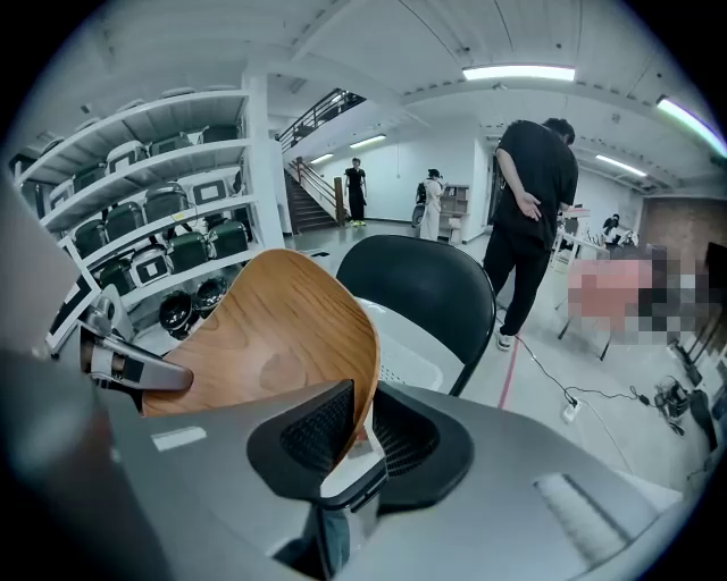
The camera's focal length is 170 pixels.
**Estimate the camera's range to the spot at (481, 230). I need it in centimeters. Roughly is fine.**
422 cm.

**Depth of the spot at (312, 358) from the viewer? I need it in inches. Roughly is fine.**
6 in.

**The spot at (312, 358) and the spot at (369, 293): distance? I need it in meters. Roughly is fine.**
0.31 m.

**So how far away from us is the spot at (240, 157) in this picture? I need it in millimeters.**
1053 mm.

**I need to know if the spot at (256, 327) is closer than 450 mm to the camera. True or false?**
True.

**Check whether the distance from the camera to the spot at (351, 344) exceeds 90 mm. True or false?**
True.

